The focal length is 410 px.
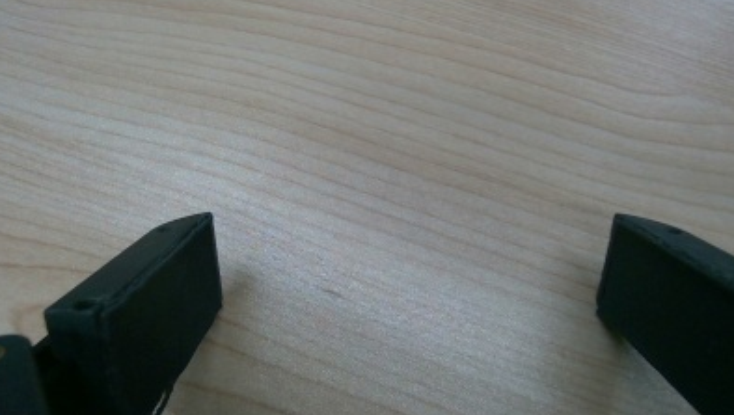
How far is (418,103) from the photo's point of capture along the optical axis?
124 millimetres

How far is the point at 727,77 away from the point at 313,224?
13.9 centimetres

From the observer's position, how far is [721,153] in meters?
0.114

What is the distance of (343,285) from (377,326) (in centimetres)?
1.3

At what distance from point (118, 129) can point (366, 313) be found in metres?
0.093

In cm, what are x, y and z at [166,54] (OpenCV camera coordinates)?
(-6.7, -5.1, 13.5)

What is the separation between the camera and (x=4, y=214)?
110 mm

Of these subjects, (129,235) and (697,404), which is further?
(129,235)

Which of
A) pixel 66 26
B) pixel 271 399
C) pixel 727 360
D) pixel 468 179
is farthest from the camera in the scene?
pixel 66 26

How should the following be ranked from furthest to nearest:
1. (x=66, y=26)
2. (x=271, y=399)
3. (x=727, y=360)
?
(x=66, y=26)
(x=271, y=399)
(x=727, y=360)

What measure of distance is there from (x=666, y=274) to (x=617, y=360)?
34 mm

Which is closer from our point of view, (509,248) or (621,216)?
(621,216)

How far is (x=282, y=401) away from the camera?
0.089 m

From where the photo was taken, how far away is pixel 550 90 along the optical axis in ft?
0.413

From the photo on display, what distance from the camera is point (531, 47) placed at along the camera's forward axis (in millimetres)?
134

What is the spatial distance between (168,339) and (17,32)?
0.466 feet

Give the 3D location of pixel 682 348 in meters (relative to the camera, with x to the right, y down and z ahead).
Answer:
(0.053, 0.024, 0.067)

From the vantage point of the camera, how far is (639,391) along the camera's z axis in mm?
89

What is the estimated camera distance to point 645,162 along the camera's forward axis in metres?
0.114

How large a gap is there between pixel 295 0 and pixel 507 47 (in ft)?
0.254

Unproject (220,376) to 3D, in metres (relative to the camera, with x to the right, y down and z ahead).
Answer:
(-0.033, 0.038, 0.092)

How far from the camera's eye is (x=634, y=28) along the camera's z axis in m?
0.137
